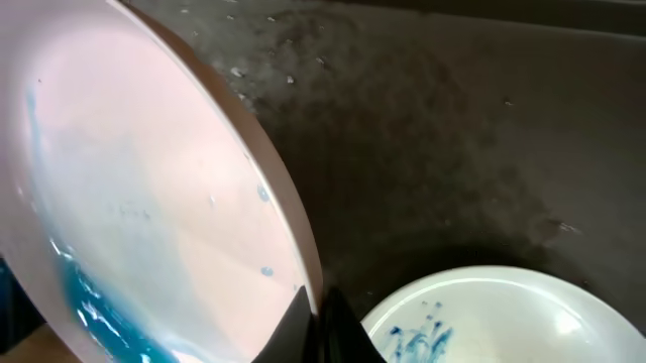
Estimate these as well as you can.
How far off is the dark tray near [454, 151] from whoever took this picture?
19.2 cm

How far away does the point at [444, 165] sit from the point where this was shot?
19.5 cm

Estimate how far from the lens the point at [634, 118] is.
17.2 cm

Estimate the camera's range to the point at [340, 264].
21.6 cm

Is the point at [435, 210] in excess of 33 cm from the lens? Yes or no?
no

